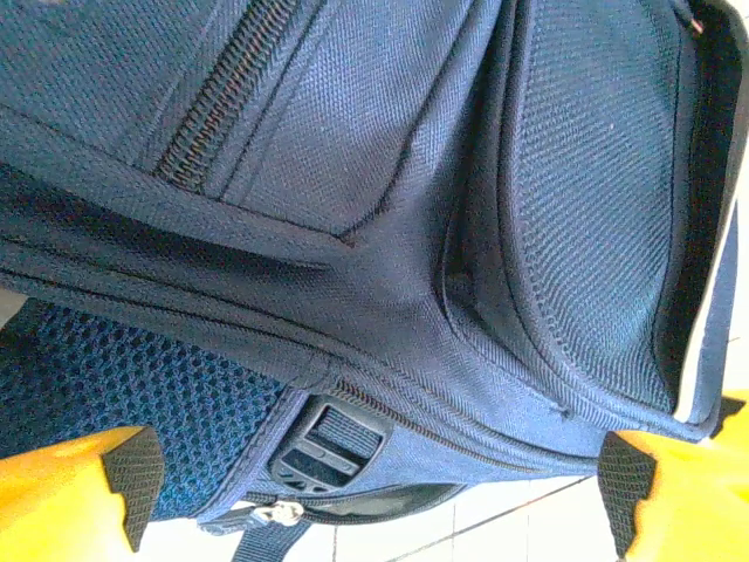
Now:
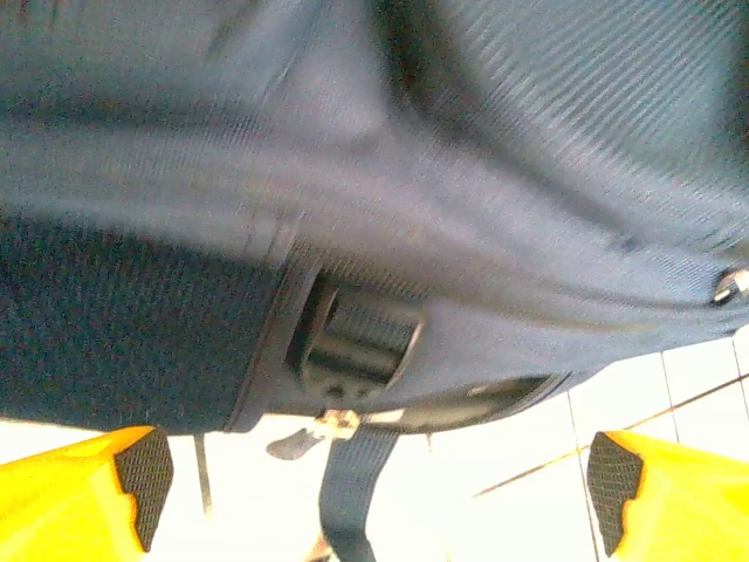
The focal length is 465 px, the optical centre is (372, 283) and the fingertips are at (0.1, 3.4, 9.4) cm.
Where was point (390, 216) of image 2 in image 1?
[412, 373]
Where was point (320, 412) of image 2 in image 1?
[270, 501]
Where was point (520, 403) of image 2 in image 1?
[432, 502]
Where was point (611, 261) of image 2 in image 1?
[549, 424]
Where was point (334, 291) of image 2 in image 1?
[324, 403]
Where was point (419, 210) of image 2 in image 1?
[434, 373]
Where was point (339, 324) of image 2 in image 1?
[324, 431]
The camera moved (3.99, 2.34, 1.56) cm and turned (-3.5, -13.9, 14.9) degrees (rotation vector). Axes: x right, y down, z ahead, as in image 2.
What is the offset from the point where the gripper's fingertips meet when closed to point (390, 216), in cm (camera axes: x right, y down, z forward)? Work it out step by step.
Same point in image 1: (412, 373)
Lens distortion: small
With the camera's turn undone = (412, 373) rotated by (3.5, 13.9, -14.9) degrees = (548, 319)
Disparity in x = 548 - 390 = 158 px
Pixels from centre = 548 - 372 = 176 px
Depth = (focal length * move right - pixels from centre * move ahead) / disparity = (465 * 3.99 - 176 * 1.56) / 158 = (1855.35 - 274.56) / 158 = 1580.79 / 158 = 10.0 cm
Right of the camera = (x - centre x) * depth / focal length = (390 - 372) * 10.0 / 465 = 0.4 cm
Down from the camera = (y - centre y) * depth / focal length = (216 - 283) * 10.0 / 465 = -1.4 cm
From the fingertips = (right, down, depth) - fingertips = (0.4, -1.4, 10.0) - (0.1, 3.4, 9.4) = (0.3, -4.8, 0.6) cm
Between the fingers? no
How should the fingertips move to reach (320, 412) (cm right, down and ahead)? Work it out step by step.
Same point in image 1: (270, 501)
Lens distortion: small
With the camera's turn undone = (270, 501) rotated by (3.5, 13.9, -14.9) degrees = (438, 469)
Disparity in x = 438 - 320 = 118 px
Pixels from centre = 438 - 372 = 66 px
Depth = (focal length * move right - pixels from centre * move ahead) / disparity = (465 * 3.99 - 66 * 1.56) / 118 = (1855.35 - 102.96) / 118 = 1752.39 / 118 = 14.9 cm
Right of the camera = (x - centre x) * depth / focal length = (320 - 372) * 14.9 / 465 = -1.7 cm
Down from the camera = (y - centre y) * depth / focal length = (412 - 283) * 14.9 / 465 = 4.1 cm
From the fingertips = (right, down, depth) - fingertips = (-1.7, 4.1, 14.9) - (0.1, 3.4, 9.4) = (-1.8, 0.7, 5.5) cm
Between the fingers? no
